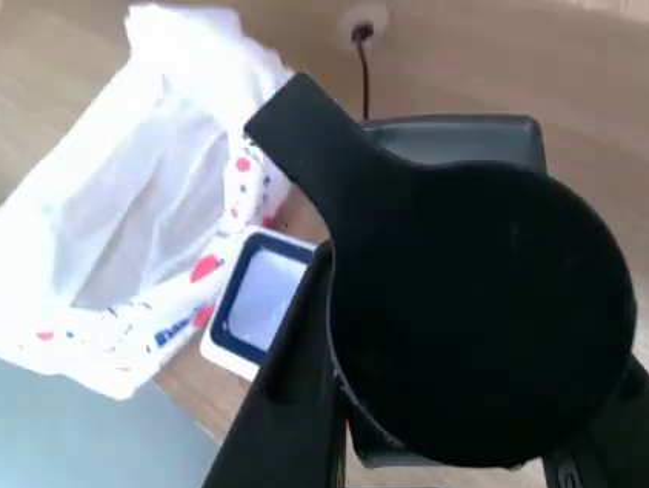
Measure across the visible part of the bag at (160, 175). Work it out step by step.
Actual size ≈ 31.0 cm
Endpoints: (31, 368), (251, 42)
Size in pixels = sqrt((251 - 31)^2 + (368 - 42)^2) = 393 px
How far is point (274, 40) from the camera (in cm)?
55.0
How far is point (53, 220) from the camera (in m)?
0.465
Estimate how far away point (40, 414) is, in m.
1.402
